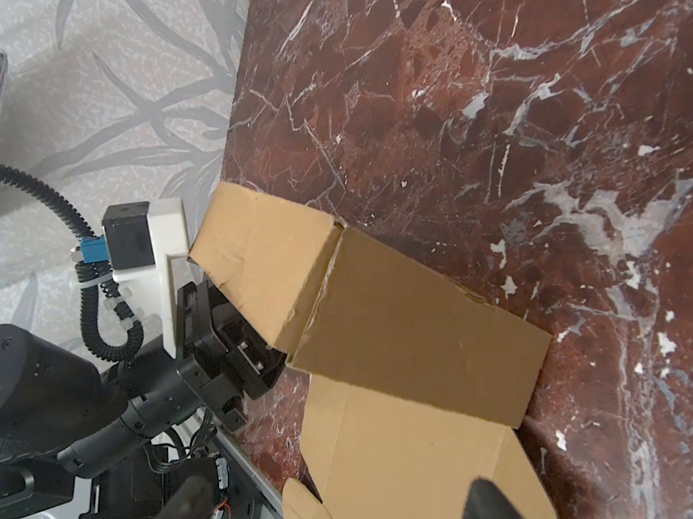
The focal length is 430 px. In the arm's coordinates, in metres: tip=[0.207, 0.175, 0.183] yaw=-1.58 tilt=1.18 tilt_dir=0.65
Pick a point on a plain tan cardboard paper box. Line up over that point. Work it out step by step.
Plain tan cardboard paper box: pixel (419, 360)
Where the gripper would land: (665, 458)
Offset right in the image ≈ -0.046 m
Offset up in the image ≈ 0.038 m
Image right, in the arm's axes = (cos(yaw), sin(yaw)) = (cos(-1.58), sin(-1.58)) = (-0.009, -1.000)
Image up, in the arm's axes = (-sin(yaw), cos(yaw)) = (1.000, -0.009)
Move = offset right × image right + offset up × image up = -0.046 × (-0.009, -1.000) + 0.038 × (1.000, -0.009) = (0.038, 0.046) m
Goal = tip + move = (0.207, 0.175) + (0.038, 0.046) = (0.245, 0.221) m
Length of the move = √(0.038² + 0.046²) = 0.060 m
Already lined up (within 0.02 m)? 0.060 ≥ 0.02, so no
